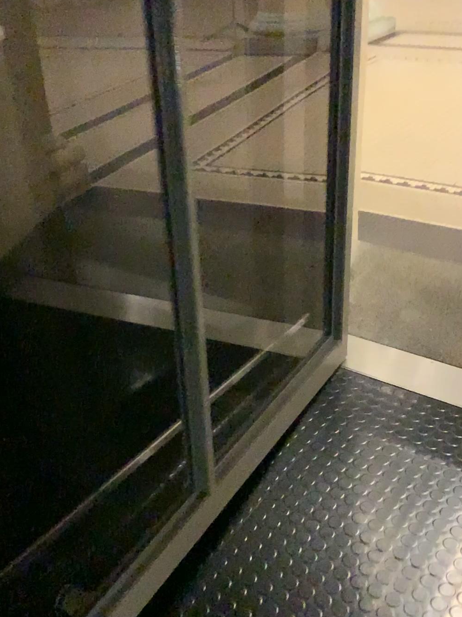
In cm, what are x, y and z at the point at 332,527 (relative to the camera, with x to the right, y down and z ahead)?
(21, 45, 153)

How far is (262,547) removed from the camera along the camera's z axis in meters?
1.49

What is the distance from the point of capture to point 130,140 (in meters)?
1.11

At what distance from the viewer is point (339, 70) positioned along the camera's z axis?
1.87 m

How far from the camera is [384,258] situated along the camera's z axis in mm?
2595

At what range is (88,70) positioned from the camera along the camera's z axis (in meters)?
1.08

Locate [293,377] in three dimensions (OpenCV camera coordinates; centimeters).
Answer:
(15, 17, 183)

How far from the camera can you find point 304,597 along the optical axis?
4.54ft

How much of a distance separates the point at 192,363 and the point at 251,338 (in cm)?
32

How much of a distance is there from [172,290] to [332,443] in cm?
69

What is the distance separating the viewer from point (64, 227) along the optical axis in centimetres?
120

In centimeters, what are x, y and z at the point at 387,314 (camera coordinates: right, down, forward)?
(47, 2, 224)

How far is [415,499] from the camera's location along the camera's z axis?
1.57 metres

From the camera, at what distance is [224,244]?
5.44ft

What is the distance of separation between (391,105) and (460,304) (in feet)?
7.36

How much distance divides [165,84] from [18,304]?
39cm

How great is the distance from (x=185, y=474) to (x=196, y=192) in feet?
1.80

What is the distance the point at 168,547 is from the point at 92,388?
0.34m
